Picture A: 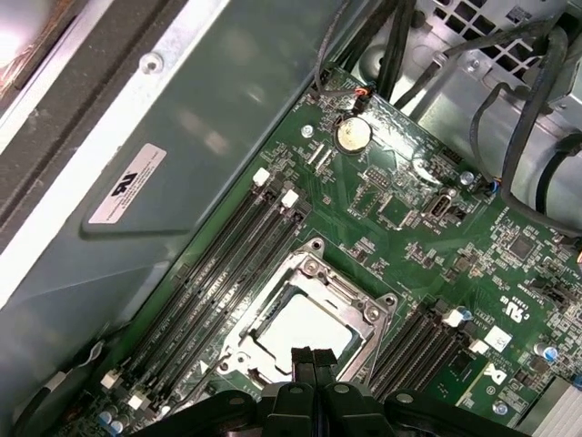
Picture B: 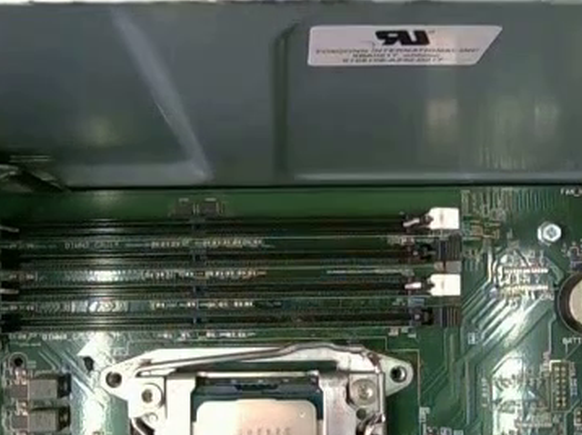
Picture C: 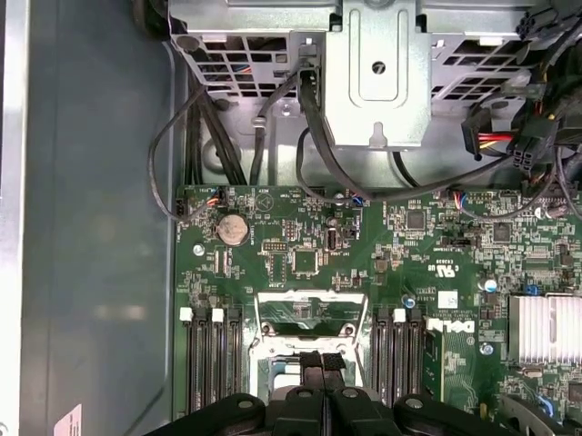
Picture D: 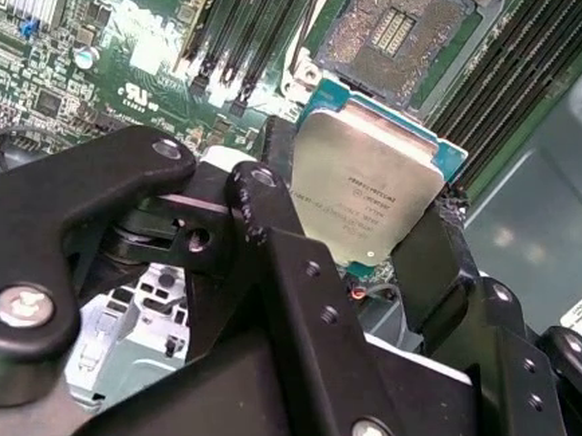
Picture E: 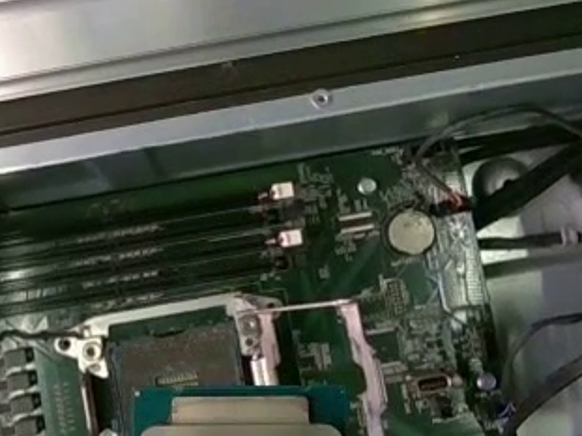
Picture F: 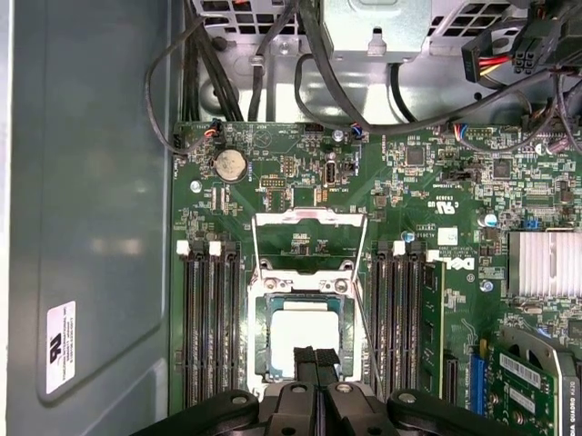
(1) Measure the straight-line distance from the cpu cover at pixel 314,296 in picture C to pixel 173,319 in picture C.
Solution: about 9.6cm
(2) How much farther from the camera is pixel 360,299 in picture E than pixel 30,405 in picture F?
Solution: 22.0cm
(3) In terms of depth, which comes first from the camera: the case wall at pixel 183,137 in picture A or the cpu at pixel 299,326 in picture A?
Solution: the case wall
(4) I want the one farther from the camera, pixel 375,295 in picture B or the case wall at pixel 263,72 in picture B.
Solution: pixel 375,295 in picture B
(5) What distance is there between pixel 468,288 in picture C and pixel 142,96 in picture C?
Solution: about 23.5cm
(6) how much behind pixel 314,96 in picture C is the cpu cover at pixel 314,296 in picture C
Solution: about 6.7cm
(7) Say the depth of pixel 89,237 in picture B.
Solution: about 21.3cm
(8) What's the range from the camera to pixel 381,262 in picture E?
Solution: about 34.0cm
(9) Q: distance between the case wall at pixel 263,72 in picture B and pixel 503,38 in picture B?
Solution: about 4.2cm
